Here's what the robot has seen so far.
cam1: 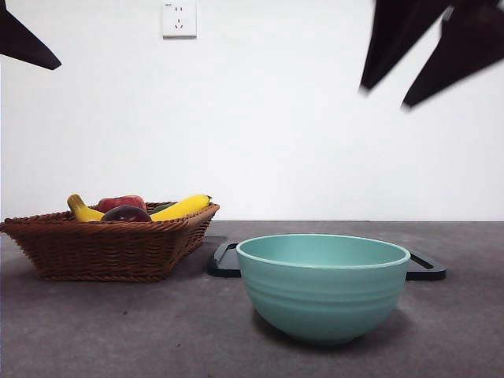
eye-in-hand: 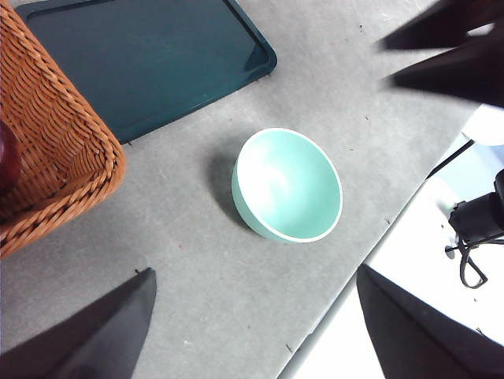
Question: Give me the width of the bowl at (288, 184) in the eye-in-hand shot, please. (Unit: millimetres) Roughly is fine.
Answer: 116 millimeters

